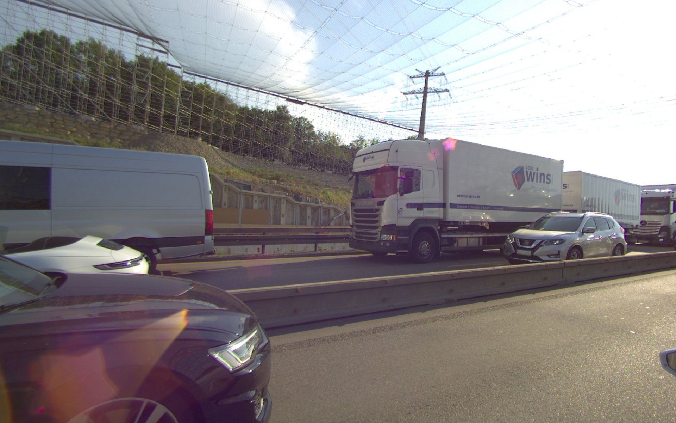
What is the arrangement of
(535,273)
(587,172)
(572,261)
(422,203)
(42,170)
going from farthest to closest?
(587,172) > (422,203) > (572,261) > (535,273) > (42,170)

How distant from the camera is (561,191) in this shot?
17.0 meters

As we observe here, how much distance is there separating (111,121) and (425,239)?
68.5 metres

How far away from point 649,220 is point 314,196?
48.9 meters

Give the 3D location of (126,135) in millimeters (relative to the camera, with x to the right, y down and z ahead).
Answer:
(-37782, -13342, 61127)

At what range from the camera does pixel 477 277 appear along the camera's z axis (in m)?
6.58

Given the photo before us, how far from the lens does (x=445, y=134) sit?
11402mm

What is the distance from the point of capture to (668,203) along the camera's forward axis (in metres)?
21.8

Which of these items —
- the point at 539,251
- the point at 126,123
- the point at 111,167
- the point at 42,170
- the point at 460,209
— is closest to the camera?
the point at 42,170

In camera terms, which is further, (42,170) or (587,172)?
(587,172)

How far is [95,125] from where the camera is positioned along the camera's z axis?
59.5 m

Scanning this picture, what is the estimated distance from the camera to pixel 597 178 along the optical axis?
57.3ft

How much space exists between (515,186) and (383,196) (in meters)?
6.53

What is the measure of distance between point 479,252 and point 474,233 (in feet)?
4.81

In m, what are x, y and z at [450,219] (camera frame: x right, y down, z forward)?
(3.69, 0.19, 11.70)

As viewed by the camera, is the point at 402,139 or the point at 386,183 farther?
the point at 386,183

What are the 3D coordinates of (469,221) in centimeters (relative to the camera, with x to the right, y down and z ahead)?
(453, 24, 1215)

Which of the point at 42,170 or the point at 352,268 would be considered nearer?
the point at 42,170

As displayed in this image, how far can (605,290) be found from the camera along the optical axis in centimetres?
693

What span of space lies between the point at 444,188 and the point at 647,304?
624cm

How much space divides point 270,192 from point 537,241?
5128cm

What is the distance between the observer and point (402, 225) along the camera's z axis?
10.7m

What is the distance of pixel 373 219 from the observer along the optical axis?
10764 mm
